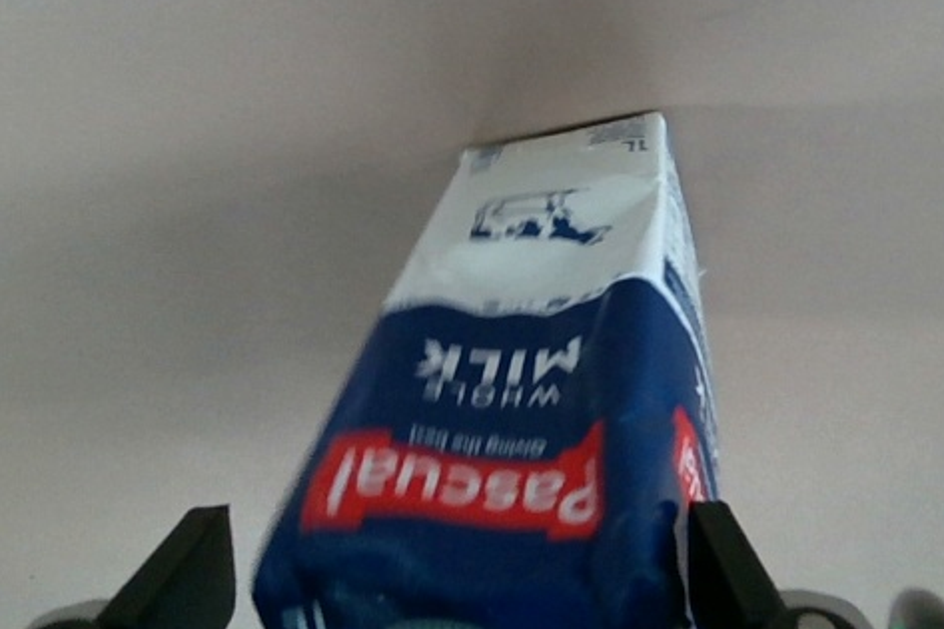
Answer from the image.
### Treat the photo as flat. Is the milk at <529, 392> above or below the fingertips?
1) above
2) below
1)

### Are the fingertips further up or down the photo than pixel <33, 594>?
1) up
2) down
1)

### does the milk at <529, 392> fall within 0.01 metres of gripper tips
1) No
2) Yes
1)

